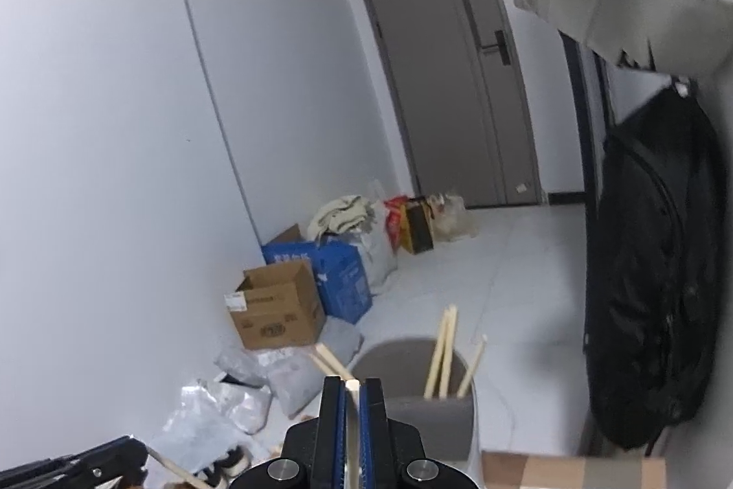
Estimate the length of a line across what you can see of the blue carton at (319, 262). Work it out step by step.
Real span ~ 46.0 cm
Edge pixels: (284, 232), (370, 305)
Span in pixels = sqrt((370 - 284)**2 + (305 - 232)**2) = 113 px
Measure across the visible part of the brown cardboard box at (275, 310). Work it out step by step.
Real span ~ 28.1 cm
Edge pixels: (265, 266), (284, 346)
Span in pixels = sqrt((284 - 265)**2 + (346 - 266)**2) = 82 px
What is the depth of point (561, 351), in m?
1.088
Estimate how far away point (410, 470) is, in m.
0.079
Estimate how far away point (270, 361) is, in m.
1.232
